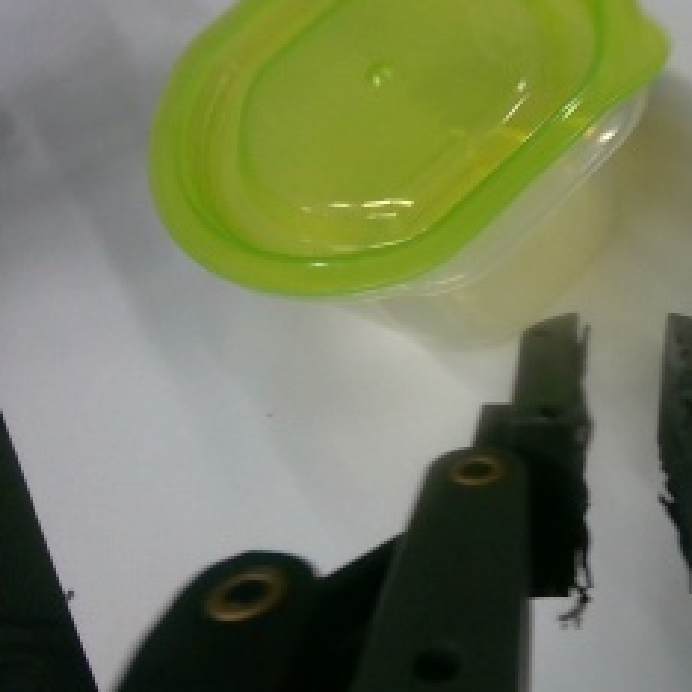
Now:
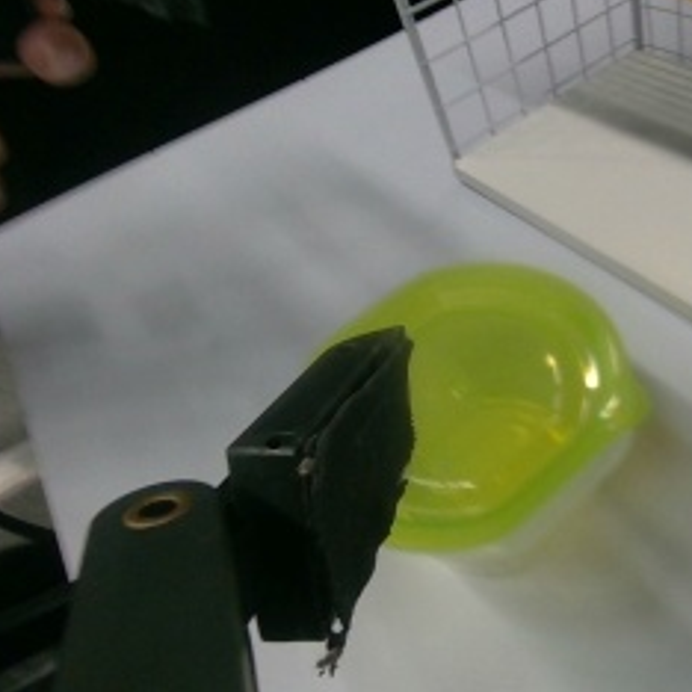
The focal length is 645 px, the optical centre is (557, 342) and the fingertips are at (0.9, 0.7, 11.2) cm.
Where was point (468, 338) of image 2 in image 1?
[402, 6]
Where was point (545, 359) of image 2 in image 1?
[507, 35]
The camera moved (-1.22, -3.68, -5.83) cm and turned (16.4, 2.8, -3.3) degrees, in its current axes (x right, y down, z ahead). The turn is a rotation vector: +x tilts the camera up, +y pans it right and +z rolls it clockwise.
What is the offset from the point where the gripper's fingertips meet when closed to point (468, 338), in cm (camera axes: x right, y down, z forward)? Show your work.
Same point in image 1: (402, 6)
Lens distortion: small
Corrected for the turn = (402, 6) rotated by (-16.4, -2.8, 3.3) degrees = (398, 205)
Shift in y = 205 - 338 = -133 px
Pixels from centre = 205 - 342 = -137 px
Depth = (focal length * move down - pixels from centre * move ahead) / shift = (645 * (-3.68) - (-137) * (-5.83)) / (-133) = (-2373.6 - 798.71) / (-133) = -3172.31 / (-133) = 23.9 cm
Right of the camera = (x - centre x) * depth / focal length = (468 - 557) * 23.9 / 645 = -3.3 cm
Down from the camera = (y - centre y) * depth / focal length = (338 - 342) * 23.9 / 645 = -0.1 cm
From the fingertips = (right, down, depth) - fingertips = (-3.3, -0.1, 23.9) - (0.9, 0.7, 11.2) = (-4.2, -0.8, 12.7) cm
Between the fingers? no
